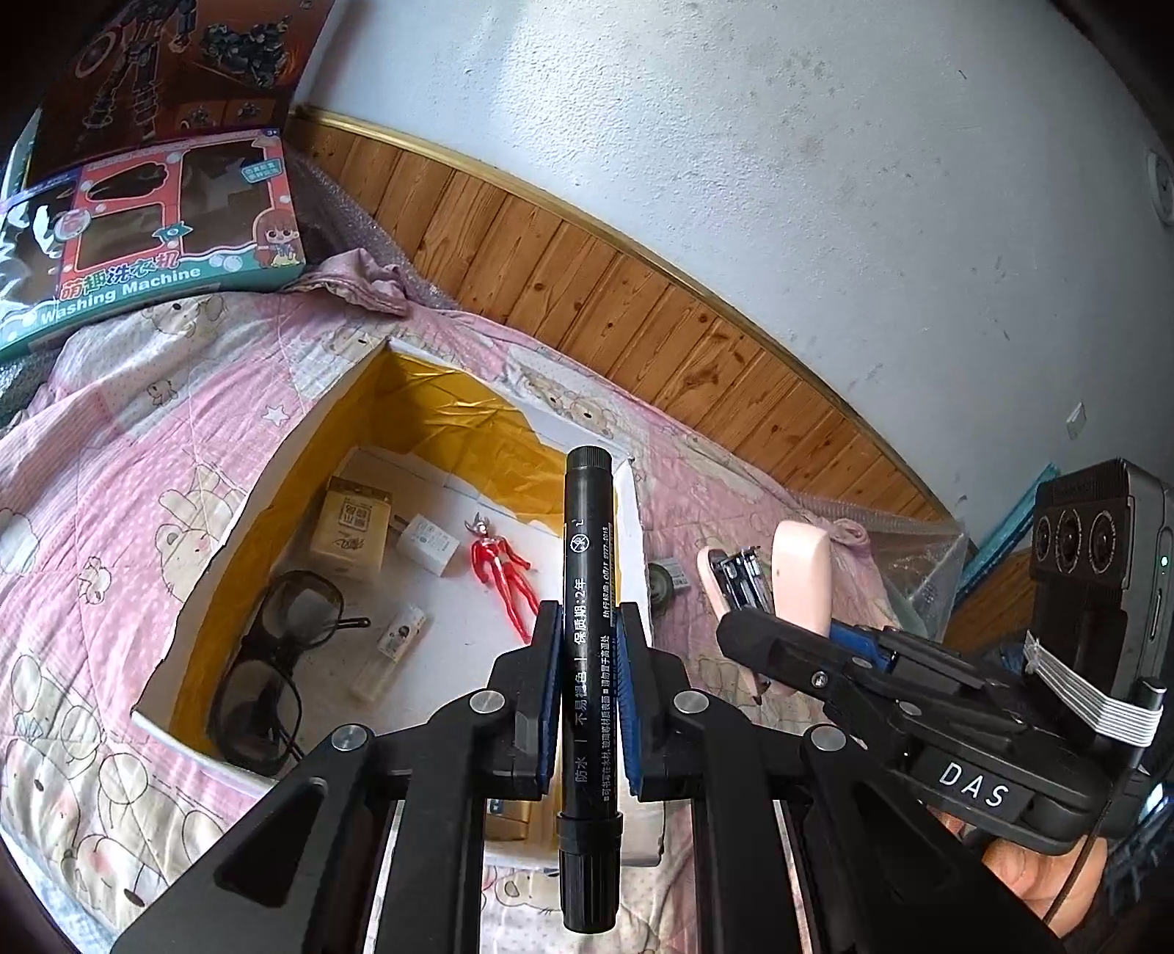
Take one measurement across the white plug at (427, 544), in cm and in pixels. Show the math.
Real span ~ 4.3 cm
Edge pixels: (404, 529), (450, 560)
Apparent span = sqrt((450 - 404)**2 + (560 - 529)**2) = 55 px
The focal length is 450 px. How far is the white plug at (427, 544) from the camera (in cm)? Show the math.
Depth = focal length * real span / apparent span = 450 * 4.3 / 55 = 35.2 cm
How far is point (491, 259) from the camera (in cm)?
60.1
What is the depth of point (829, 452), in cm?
78.7
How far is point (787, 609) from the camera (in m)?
0.135
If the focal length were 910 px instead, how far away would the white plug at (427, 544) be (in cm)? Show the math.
Depth = focal length * real span / apparent span = 910 * 4.3 / 55 = 71.1 cm
